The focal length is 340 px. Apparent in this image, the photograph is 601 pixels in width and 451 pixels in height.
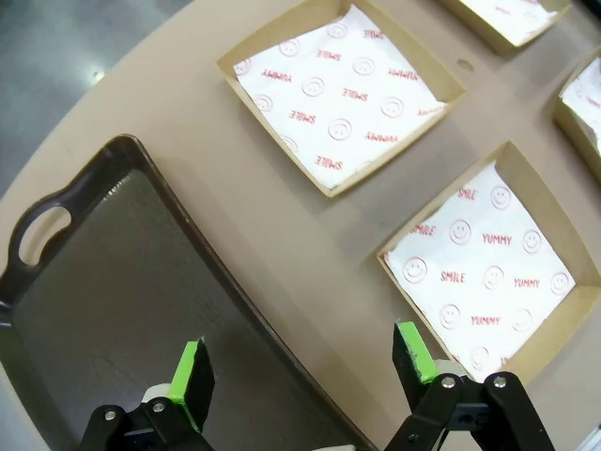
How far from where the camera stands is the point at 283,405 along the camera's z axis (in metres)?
0.226

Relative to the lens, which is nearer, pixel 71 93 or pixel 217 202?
pixel 217 202

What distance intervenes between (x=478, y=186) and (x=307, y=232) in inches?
5.27

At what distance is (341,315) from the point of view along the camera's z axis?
0.763 feet

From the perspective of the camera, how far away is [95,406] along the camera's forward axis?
0.795 ft

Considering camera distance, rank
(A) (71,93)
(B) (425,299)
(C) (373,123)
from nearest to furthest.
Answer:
(B) (425,299) < (C) (373,123) < (A) (71,93)

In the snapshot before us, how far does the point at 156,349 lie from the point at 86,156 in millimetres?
190

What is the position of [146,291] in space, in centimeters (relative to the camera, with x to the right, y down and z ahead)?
(-12.0, 4.8, 24.6)

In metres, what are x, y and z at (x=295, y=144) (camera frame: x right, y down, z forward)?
(-0.004, -0.064, 0.249)

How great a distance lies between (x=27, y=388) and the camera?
0.246 m

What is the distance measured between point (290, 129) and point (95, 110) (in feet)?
0.664

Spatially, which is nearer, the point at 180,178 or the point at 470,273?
the point at 470,273

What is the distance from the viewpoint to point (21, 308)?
26.6 centimetres

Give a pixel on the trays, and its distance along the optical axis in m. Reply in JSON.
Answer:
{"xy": [102, 281], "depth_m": 0.253}

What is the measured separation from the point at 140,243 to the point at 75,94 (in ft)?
4.517

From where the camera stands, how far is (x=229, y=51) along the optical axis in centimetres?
23.7

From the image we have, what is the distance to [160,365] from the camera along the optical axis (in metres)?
0.239

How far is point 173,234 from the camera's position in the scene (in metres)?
0.248
